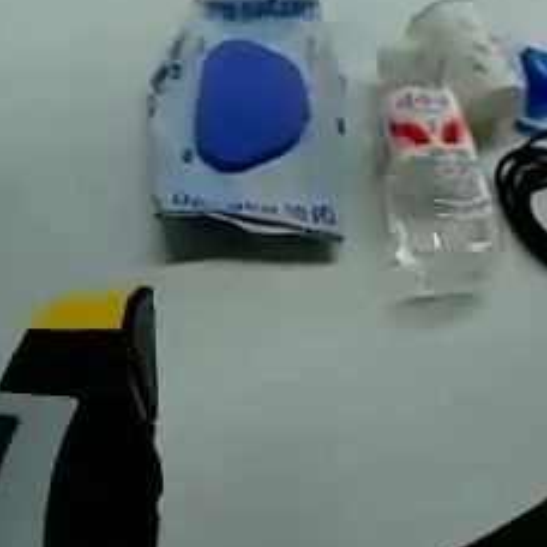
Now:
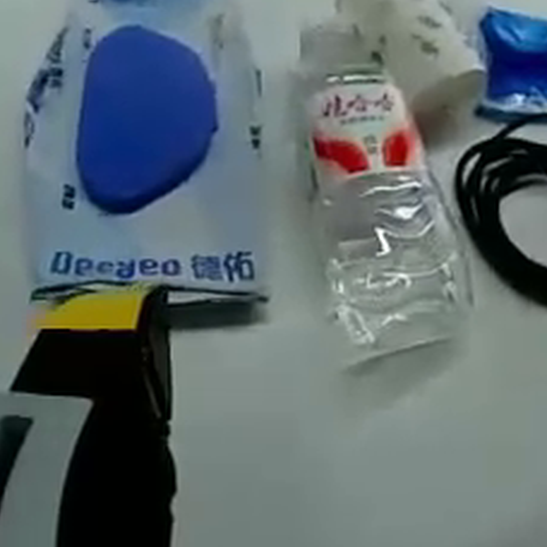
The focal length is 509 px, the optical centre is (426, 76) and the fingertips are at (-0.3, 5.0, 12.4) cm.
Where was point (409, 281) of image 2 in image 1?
[457, 242]
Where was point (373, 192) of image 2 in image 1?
[434, 165]
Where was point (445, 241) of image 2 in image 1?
[488, 213]
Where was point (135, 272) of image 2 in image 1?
[242, 209]
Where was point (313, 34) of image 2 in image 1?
[387, 55]
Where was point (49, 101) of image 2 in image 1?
[170, 88]
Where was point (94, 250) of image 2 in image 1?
[207, 194]
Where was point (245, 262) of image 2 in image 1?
[328, 212]
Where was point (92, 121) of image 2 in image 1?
[207, 105]
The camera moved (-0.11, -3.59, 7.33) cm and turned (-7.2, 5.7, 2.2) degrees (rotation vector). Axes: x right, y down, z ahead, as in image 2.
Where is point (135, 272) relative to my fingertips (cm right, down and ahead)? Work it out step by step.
Same point in image 1: (242, 209)
Lens distortion: too large to triangulate
Depth ~ 17.0 cm
Right of the camera ~ -11.8 cm
Down from the camera ~ 7.9 cm
From the fingertips = (right, down, depth) - fingertips = (-11.8, 7.9, 17.0) - (-0.3, 5.0, 12.4) = (-11.5, 2.9, 4.6) cm
Between the fingers? no
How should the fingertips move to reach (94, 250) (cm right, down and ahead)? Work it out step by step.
Same point in image 1: (207, 194)
Lens distortion: too large to triangulate
Depth ~ 17.2 cm
Right of the camera ~ -14.0 cm
Down from the camera ~ 7.3 cm
From the fingertips = (right, down, depth) - fingertips = (-14.0, 7.3, 17.2) - (-0.3, 5.0, 12.4) = (-13.7, 2.3, 4.8) cm
Between the fingers? no
